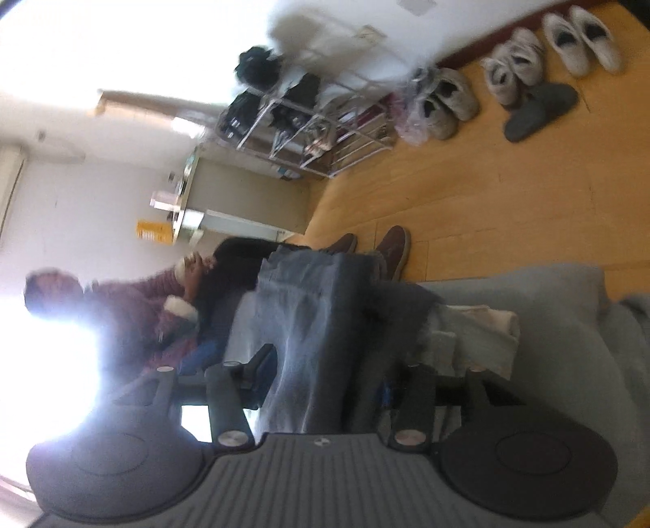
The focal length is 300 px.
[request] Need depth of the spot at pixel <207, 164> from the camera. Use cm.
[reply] roughly 140 centimetres
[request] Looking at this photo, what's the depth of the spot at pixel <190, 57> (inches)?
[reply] roughly 34 inches
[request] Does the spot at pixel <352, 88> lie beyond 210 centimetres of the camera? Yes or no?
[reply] no
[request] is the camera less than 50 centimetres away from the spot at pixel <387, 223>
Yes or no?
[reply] no
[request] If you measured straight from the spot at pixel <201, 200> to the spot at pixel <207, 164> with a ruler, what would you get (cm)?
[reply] roughly 20 centimetres
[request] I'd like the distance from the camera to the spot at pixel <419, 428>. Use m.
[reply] roughly 0.06 metres
